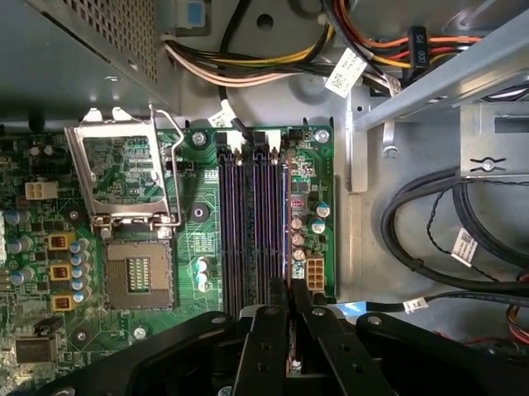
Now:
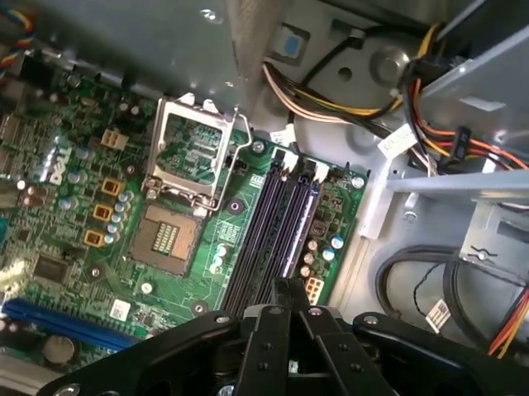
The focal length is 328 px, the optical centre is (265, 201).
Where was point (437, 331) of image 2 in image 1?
[469, 266]
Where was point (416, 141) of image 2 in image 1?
[365, 64]
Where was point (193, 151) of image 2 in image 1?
[131, 170]
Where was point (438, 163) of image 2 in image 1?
[402, 80]
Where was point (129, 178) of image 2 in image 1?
[76, 225]
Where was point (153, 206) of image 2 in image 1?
[112, 245]
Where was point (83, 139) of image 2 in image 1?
[11, 203]
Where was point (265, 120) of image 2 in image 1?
[198, 107]
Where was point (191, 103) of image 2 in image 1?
[99, 119]
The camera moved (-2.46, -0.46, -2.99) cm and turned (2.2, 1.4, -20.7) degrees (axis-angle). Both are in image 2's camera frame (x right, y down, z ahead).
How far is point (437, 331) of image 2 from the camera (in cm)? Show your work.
Match in image 1: (469, 266)
Lens distortion: small
With the camera's turn undone = (469, 266) rotated by (-2.2, -1.4, 20.7) degrees = (423, 345)
Parallax in x = 423 - 437 = -14 px
Pixels from centre = 423 - 265 = 158 px
Depth = (focal length * move right - pixels from centre * move ahead) / parallax = (328 * (-2.46) - 158 * (-2.99)) / (-14) = (-806.88 - (-472.42)) / (-14) = -334.46 / (-14) = 23.9 cm
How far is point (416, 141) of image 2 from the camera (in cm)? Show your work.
Match in image 1: (365, 64)
Lens distortion: small
With the camera's turn undone = (365, 64) rotated by (-2.2, -1.4, 20.7) degrees = (394, 121)
Parallax in x = 394 - 416 = -22 px
Pixels from centre = 394 - 265 = 129 px
Depth = (focal length * move right - pixels from centre * move ahead) / parallax = (328 * (-2.46) - 129 * (-2.99)) / (-22) = (-806.88 - (-385.71)) / (-22) = -421.17 / (-22) = 19.1 cm
